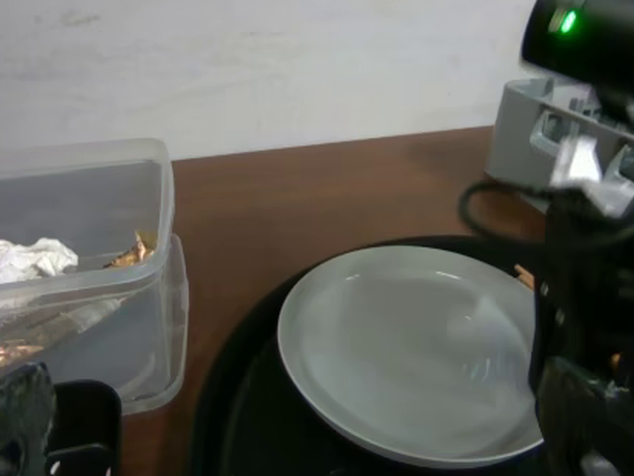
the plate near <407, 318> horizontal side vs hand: right
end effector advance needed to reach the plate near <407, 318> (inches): 8.5
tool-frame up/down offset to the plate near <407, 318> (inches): 6.0 down
